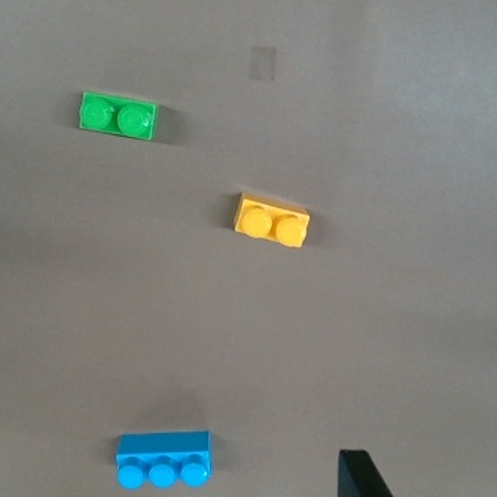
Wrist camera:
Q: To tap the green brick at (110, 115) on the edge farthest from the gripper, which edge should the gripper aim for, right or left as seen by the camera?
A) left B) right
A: A)
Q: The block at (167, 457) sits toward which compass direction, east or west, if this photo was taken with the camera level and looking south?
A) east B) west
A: A)
